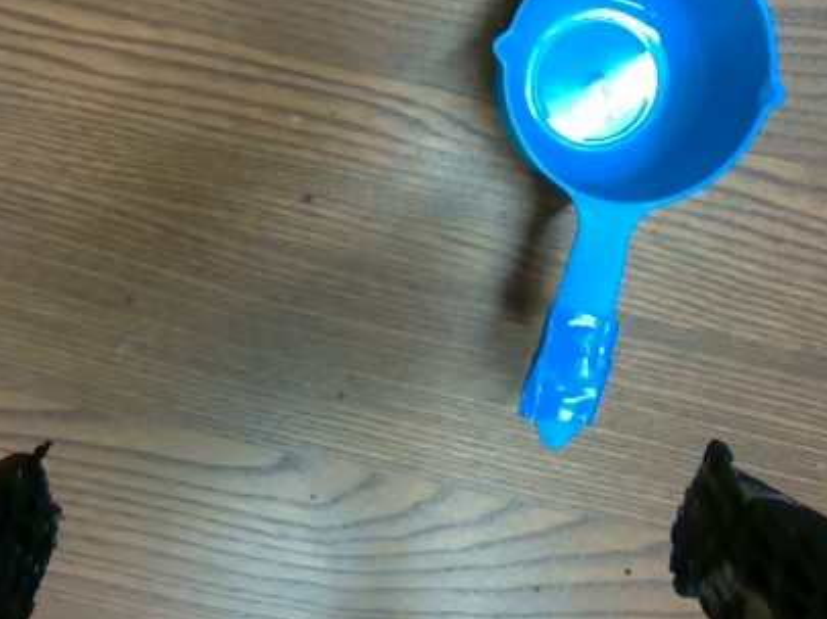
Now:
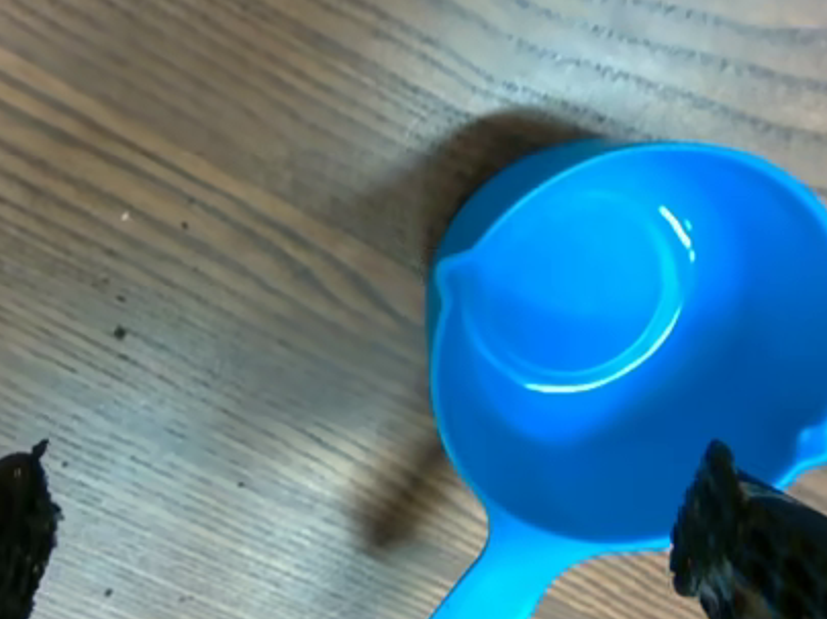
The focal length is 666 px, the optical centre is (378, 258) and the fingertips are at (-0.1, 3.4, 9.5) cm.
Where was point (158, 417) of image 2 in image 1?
[347, 252]
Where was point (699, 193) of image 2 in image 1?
out of view
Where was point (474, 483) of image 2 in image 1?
[563, 182]
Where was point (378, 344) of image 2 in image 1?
[477, 157]
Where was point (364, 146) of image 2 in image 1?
[431, 29]
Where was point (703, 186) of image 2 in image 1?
out of view
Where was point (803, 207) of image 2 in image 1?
out of view
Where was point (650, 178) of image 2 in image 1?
out of view
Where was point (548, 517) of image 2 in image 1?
[618, 193]
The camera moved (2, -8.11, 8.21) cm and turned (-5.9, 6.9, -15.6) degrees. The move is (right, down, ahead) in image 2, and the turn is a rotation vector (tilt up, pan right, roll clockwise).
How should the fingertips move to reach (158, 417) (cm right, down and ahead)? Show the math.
In image 1: (347, 252)
Lens distortion: small
Corrected for the turn = (347, 252) rotated by (5.9, -6.9, 15.6) degrees = (278, 164)
Shift in y = 164 - 417 = -253 px
Pixels from centre = 164 - 258 = -94 px
Depth = (focal length * move down - pixels from centre * move ahead) / shift = (666 * (-8.11) - (-94) * 8.21) / (-253) = (-5401.26 - (-771.74)) / (-253) = -4629.52 / (-253) = 18.3 cm
Right of the camera = (x - centre x) * depth / focal length = (158 - 378) * 18.3 / 666 = -6.0 cm
Down from the camera = (y - centre y) * depth / focal length = (417 - 258) * 18.3 / 666 = 4.4 cm
Offset = (right, down, depth) - fingertips = (-6.0, 4.4, 18.3) - (-0.1, 3.4, 9.5) = (-5.9, 1.0, 8.8) cm
Would the fingertips close on that exact spot? no
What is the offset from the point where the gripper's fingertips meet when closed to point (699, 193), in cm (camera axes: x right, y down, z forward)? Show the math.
In image 1: out of view, so can't triangulate
Depth by eye ≈ 15.0 cm
Right of the camera = (x - centre x) * depth / focal length = (699 - 378) * 15.0 / 666 = 7.2 cm
Down from the camera = (y - centre y) * depth / focal length = (193 - 258) * 15.0 / 666 = -1.5 cm
Offset = (right, down, depth) - fingertips = (7.2, -1.5, 15.0) - (-0.1, 3.4, 9.5) = (7.3, -4.9, 5.5) cm
Would the fingertips close on that exact spot? no
